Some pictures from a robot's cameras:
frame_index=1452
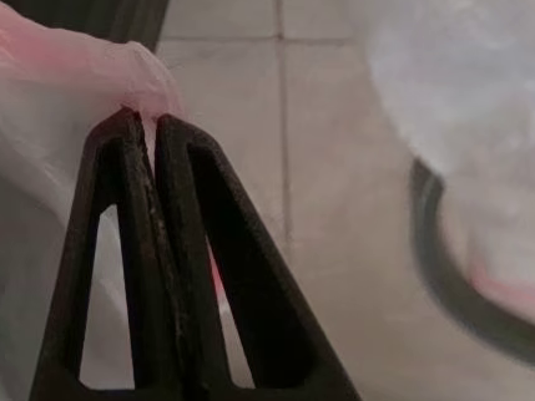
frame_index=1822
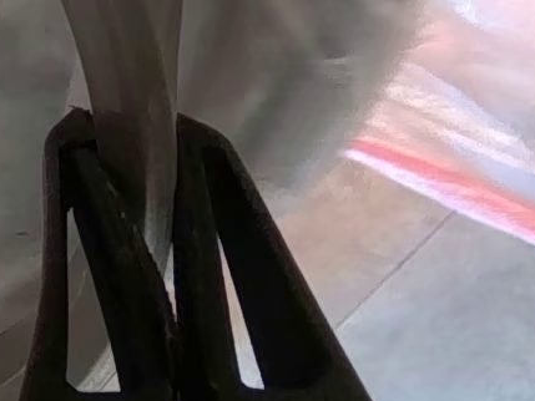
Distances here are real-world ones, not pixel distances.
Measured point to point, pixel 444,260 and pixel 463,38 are thirty-one centimetres apart.
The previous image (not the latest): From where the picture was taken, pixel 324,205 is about forty-one centimetres away.
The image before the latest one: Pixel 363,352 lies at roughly fifty centimetres from the camera.
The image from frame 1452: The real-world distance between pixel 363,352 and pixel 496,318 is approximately seven centimetres.
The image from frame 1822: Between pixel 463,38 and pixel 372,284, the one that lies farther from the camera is pixel 372,284.
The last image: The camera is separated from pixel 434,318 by sixty-six centimetres.
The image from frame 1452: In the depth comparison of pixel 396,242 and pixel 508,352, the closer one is pixel 396,242.
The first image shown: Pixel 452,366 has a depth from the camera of fifty centimetres.
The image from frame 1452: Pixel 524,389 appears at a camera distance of fifty-two centimetres.
